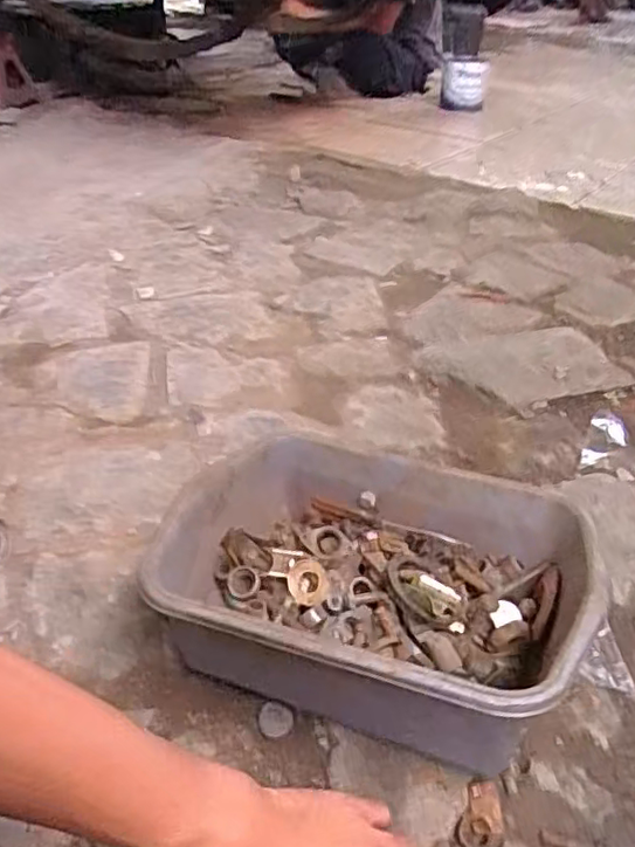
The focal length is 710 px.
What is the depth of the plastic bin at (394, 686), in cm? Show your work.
Endpoints: (173, 508), (583, 660)
Physical span ≈ 37.8 cm
Span in the image = √((583 - 173)² + (660 - 508)²) = 437 px
Depth = focal length · physical span / span in the image = 710 · 37.8 / 437 = 61.4 cm
